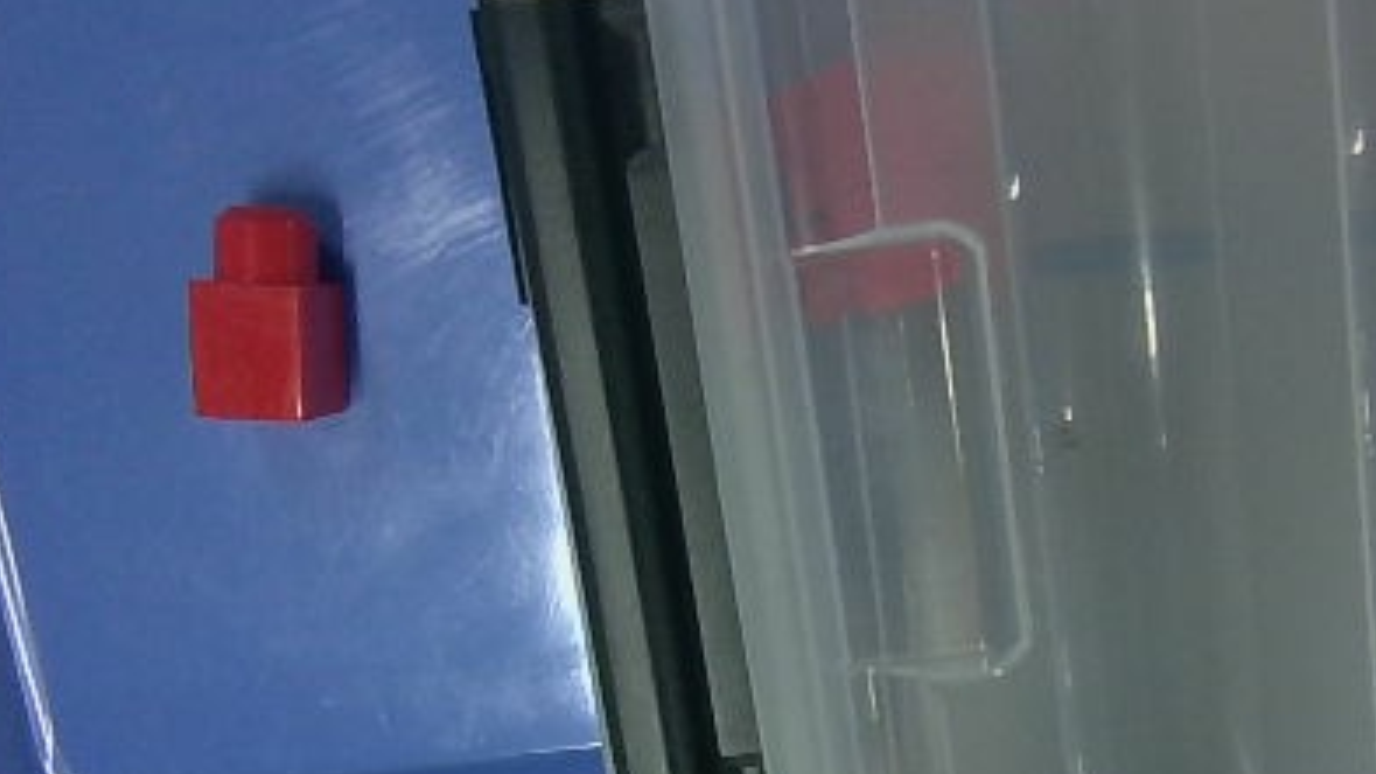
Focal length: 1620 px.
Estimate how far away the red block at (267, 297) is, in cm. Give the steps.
True size ≈ 6.0 cm
Edges: (267, 204), (267, 422)
Apparent size = 422 - 204 = 218 px
Depth = focal length × true size / apparent size = 1620 × 6.0 / 218 = 44.6 cm
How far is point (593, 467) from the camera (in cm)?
30.1
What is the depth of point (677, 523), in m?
0.307
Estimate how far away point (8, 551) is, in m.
0.487
